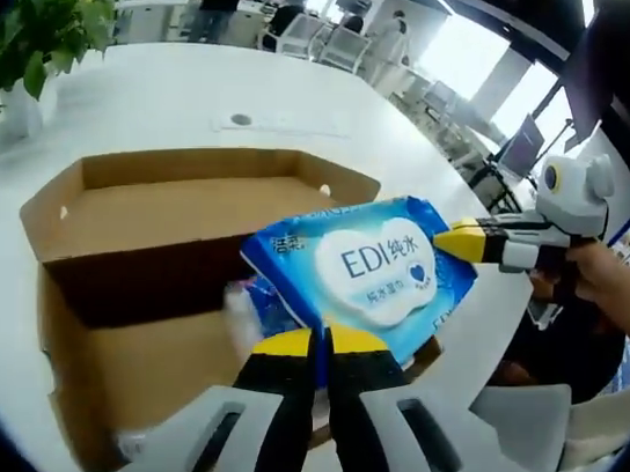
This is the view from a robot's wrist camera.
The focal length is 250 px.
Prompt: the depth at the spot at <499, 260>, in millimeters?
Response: Close to 162 millimeters.

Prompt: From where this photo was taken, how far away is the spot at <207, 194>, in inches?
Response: That's 9.2 inches.

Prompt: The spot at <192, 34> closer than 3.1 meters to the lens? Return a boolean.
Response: true

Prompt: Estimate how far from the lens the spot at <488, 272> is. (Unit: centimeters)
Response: I'd estimate 44.9 centimeters.

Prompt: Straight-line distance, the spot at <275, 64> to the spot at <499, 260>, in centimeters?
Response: Approximately 85.1 centimeters.

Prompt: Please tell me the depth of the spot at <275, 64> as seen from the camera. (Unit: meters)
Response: Around 0.679 meters.

